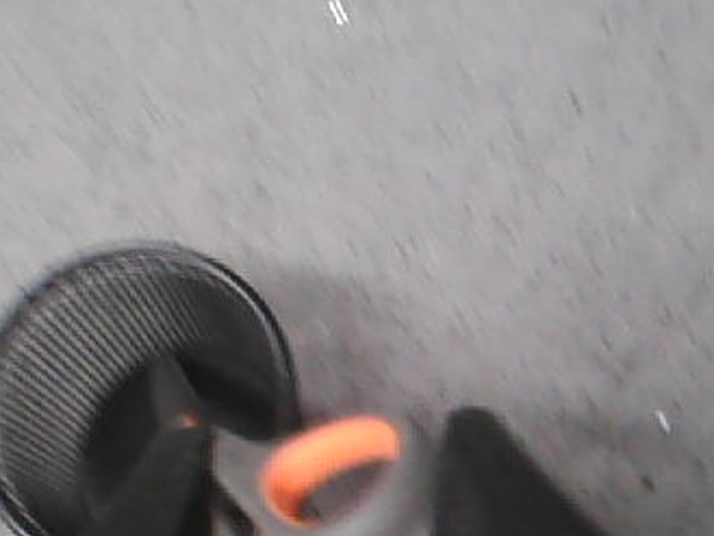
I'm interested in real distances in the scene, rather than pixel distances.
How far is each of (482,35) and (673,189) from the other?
9.9 cm

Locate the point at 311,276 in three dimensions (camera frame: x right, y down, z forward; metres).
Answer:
(-0.017, 0.003, 0.402)

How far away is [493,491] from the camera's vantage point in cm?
9.4

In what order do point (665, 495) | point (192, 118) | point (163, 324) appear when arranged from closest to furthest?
point (163, 324) → point (665, 495) → point (192, 118)

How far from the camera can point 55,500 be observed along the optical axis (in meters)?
0.315

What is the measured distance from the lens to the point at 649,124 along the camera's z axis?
419mm

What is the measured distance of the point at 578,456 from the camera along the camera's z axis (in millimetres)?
375

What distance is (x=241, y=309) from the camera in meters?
0.304

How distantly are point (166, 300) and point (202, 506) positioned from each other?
232 mm

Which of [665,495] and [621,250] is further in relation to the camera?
[621,250]

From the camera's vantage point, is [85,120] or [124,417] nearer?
[124,417]

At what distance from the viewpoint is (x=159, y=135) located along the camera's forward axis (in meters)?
0.425

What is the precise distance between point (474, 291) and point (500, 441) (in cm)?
29.4

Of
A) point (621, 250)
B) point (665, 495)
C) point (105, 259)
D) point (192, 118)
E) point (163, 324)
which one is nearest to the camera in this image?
point (105, 259)

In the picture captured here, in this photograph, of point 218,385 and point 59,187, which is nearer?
point 218,385

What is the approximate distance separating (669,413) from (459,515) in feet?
0.978

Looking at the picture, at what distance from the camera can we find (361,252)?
40.5cm

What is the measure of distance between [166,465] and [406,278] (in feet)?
0.992

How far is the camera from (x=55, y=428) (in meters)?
0.335

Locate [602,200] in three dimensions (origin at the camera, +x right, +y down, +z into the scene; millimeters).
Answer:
(94, -26, 408)

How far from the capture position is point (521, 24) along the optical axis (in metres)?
0.437

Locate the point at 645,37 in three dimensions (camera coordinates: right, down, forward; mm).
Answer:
(117, -94, 432)

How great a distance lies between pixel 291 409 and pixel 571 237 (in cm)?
15.9
